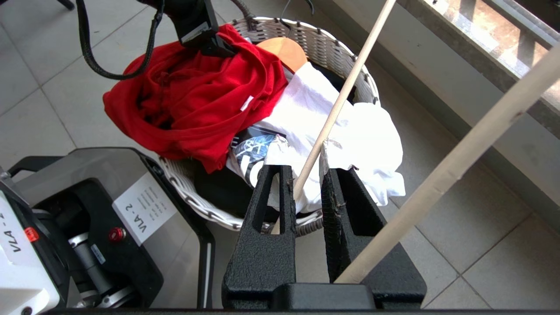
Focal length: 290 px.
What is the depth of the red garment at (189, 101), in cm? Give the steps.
Actual size: about 19.8 cm
Edge pixels: (147, 148), (245, 40)
Size in the image = sqrt((245 - 147)^2 + (148 - 40)^2) = 146 px
Distance from the camera = focal length * actual size / size in the image = 290 * 19.8 / 146 = 39.3 cm
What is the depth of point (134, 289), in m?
0.510
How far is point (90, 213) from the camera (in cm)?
54.3
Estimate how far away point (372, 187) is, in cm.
35.0
